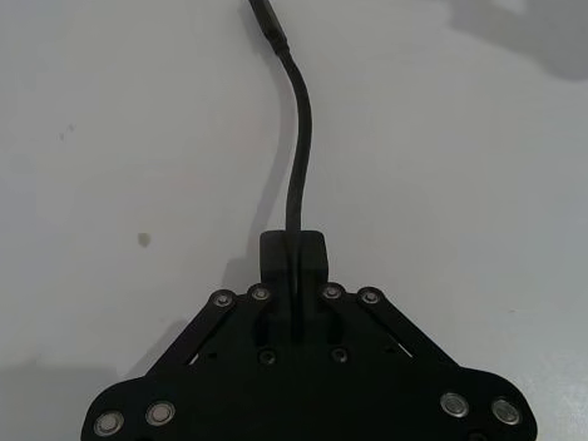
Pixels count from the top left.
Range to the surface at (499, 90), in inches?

Maybe 8.2 in.

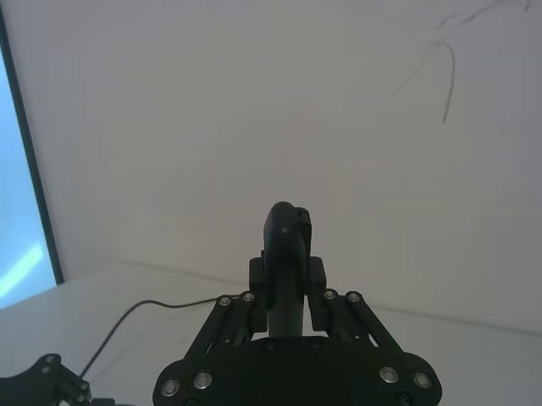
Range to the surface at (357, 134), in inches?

Maybe 19.3 in.

